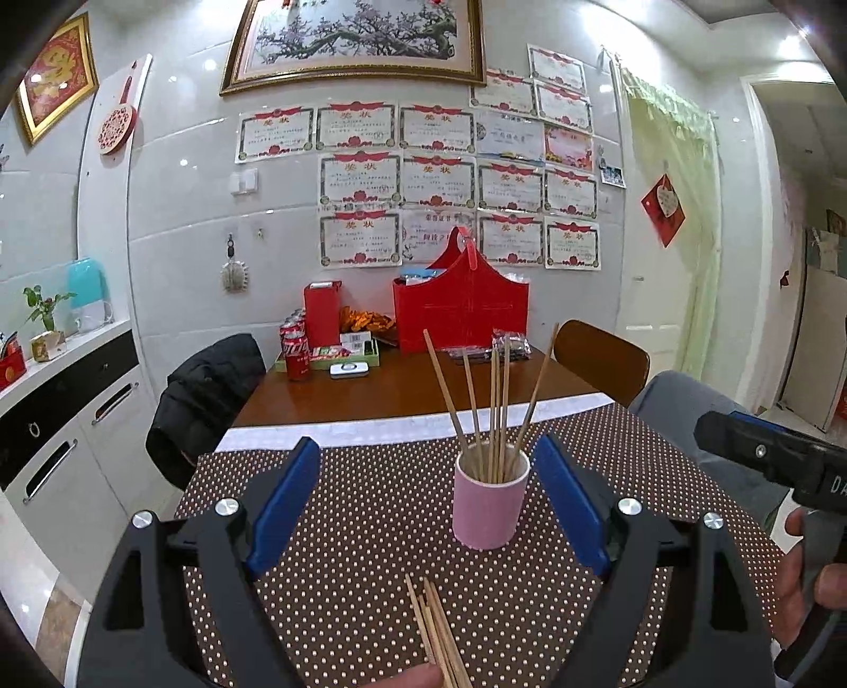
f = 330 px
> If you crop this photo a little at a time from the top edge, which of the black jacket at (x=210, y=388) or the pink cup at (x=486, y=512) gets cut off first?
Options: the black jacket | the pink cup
the black jacket
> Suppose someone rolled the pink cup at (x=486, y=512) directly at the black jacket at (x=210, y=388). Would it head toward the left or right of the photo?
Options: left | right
left
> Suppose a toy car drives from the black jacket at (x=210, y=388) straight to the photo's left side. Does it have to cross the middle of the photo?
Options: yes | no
no
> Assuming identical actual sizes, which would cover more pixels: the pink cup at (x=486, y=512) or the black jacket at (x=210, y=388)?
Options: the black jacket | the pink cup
the pink cup
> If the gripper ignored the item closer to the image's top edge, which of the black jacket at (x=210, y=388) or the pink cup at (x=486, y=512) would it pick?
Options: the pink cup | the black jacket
the pink cup
